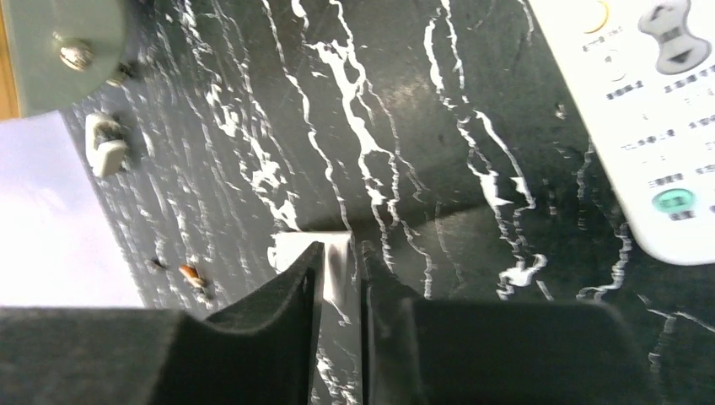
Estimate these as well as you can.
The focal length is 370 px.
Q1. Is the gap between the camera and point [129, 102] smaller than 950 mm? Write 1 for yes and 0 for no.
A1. 1

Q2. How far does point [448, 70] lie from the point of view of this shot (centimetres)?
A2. 14.9 cm

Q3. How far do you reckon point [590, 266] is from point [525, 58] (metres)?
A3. 0.080 m

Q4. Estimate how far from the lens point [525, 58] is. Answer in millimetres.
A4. 128 mm

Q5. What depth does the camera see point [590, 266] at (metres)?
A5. 0.137 m

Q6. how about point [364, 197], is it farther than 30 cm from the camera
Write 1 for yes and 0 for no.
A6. 0

